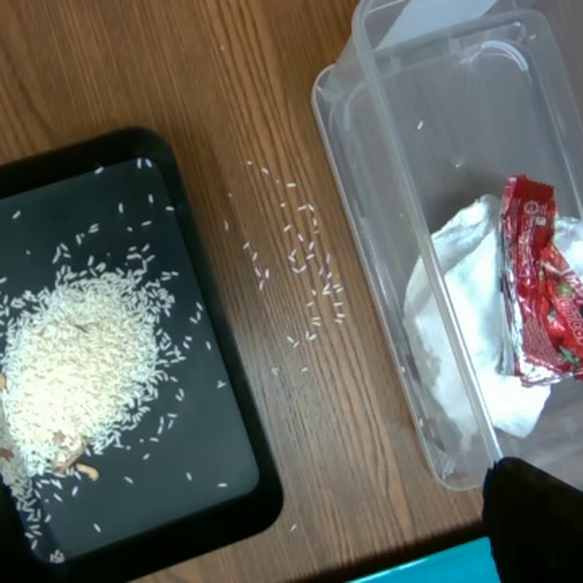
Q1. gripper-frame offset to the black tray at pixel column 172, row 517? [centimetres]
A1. 4.5 centimetres left, 23.2 centimetres down and 19.2 centimetres forward to reach the black tray at pixel column 172, row 517.

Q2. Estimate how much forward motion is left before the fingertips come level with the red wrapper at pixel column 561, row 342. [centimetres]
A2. 21.5 centimetres in the pointing direction.

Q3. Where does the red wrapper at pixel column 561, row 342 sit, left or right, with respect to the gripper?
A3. Looks like right.

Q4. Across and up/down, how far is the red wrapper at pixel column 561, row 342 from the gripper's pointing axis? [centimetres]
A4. To center the red wrapper at pixel column 561, row 342 on the tool axis, the gripper moves 20.6 centimetres right and 10.2 centimetres down.

